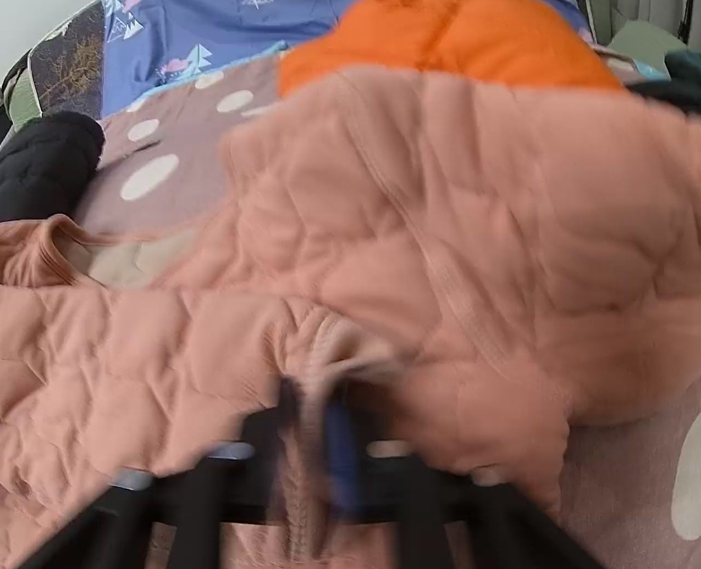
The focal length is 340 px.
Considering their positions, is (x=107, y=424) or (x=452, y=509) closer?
(x=452, y=509)

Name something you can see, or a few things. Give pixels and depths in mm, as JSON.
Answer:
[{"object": "collar", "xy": [58, 250], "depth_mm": 197}]

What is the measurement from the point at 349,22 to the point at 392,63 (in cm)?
5.3

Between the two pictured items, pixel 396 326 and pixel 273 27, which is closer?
pixel 396 326

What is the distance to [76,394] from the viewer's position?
0.397 feet

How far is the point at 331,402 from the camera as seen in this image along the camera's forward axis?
10.3 cm

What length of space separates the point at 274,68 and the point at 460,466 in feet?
2.354

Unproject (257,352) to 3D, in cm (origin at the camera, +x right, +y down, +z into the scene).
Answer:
(-3.5, 2.6, 12.5)

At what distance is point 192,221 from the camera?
238 mm

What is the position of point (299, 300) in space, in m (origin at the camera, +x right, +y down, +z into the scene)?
(-0.021, 0.007, 0.144)

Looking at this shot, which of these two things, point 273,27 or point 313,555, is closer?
point 313,555

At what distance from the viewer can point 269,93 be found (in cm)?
51.7

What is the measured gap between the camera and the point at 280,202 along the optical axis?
0.172 metres

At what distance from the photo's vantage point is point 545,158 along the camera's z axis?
0.096m

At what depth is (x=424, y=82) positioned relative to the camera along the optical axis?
12.6cm

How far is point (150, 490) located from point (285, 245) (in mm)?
136

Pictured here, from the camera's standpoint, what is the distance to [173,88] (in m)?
0.632

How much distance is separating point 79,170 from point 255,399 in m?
0.380
